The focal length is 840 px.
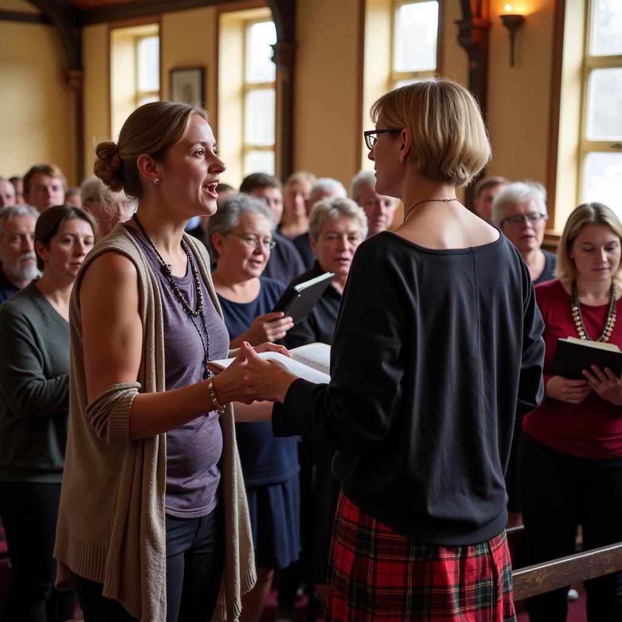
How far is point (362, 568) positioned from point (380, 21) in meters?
6.72

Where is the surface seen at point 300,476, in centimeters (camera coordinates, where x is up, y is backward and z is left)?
(-67, -342, 4)

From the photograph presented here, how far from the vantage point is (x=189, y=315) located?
1751 mm

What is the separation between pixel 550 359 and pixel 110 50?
9413 millimetres

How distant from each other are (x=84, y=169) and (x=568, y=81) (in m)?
7.45

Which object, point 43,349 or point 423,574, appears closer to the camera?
point 423,574

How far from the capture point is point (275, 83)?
863 cm

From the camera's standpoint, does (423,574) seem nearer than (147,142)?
Yes

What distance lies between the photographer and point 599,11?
5.73 meters

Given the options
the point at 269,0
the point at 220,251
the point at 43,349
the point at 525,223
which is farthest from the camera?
the point at 269,0

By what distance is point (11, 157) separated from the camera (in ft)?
37.2

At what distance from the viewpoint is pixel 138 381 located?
1.61m

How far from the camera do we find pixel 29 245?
3482mm

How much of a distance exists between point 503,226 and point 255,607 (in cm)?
204

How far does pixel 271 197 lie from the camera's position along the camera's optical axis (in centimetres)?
521

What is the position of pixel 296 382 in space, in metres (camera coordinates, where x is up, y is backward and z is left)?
(-0.12, -1.46, 0.02)

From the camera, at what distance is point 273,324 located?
257cm

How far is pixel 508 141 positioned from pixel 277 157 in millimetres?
3029

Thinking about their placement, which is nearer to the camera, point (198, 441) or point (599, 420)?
point (198, 441)

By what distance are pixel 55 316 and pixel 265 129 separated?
705cm

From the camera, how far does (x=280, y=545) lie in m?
2.90

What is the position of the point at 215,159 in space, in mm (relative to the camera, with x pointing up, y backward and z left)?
(321, -1777, 201)

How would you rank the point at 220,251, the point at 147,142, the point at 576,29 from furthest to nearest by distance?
the point at 576,29, the point at 220,251, the point at 147,142
